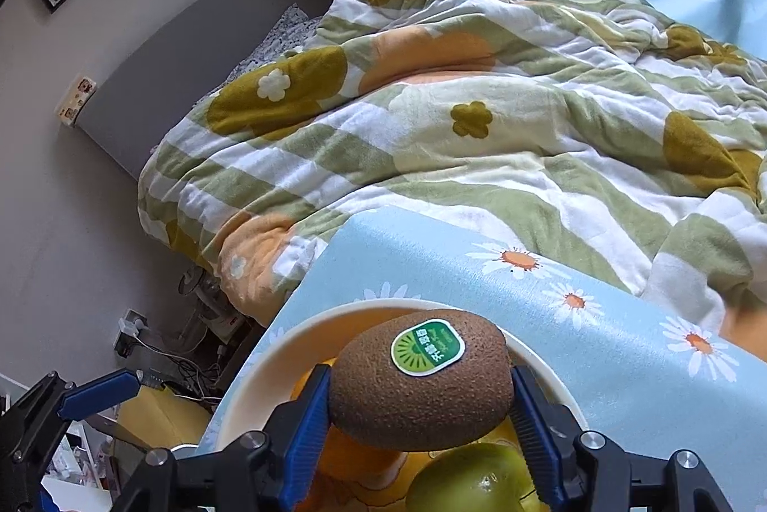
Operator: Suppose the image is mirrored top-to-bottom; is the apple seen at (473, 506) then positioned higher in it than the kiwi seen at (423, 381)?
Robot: Yes
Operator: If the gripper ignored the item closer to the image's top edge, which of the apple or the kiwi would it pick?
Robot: The apple
